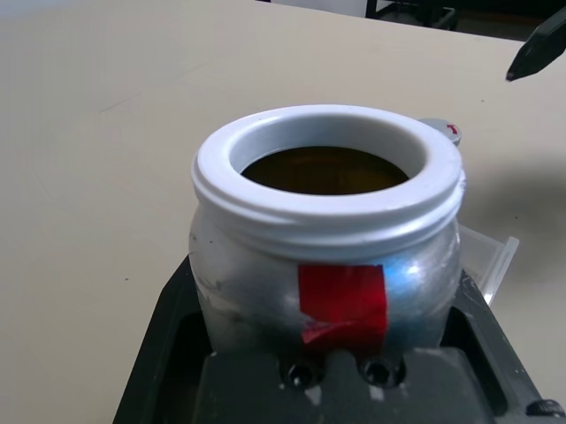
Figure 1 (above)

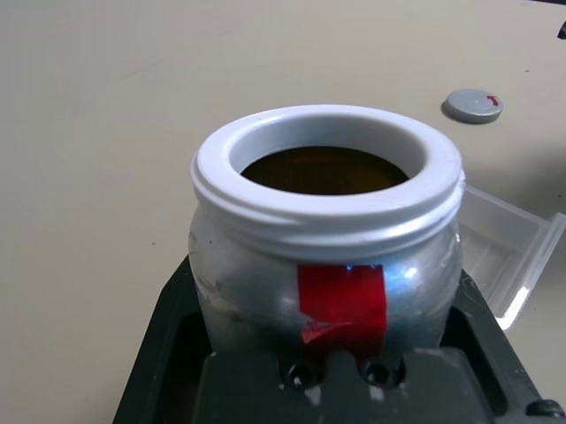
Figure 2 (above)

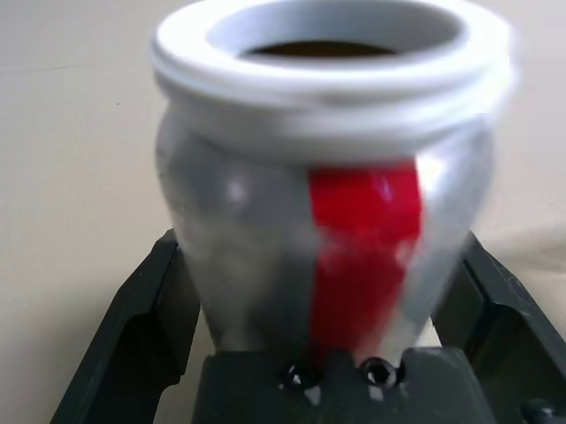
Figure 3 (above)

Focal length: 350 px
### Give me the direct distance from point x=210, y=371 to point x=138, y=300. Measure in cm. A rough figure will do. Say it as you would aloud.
Three centimetres.

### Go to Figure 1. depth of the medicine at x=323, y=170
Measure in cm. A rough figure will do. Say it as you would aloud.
Ten centimetres.

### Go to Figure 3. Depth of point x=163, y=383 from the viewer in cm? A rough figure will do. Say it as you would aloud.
Nine centimetres.

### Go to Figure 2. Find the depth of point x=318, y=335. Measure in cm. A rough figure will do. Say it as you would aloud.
Six centimetres.

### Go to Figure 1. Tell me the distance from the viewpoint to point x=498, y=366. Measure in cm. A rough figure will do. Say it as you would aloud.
Seven centimetres.

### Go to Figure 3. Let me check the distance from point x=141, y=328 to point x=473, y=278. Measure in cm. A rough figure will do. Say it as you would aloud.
Eight centimetres.

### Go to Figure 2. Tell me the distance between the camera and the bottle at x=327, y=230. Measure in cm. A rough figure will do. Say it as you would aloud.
Six centimetres.

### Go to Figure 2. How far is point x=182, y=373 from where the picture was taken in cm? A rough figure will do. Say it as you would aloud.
Seven centimetres.

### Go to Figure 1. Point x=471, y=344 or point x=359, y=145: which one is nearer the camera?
Point x=471, y=344.

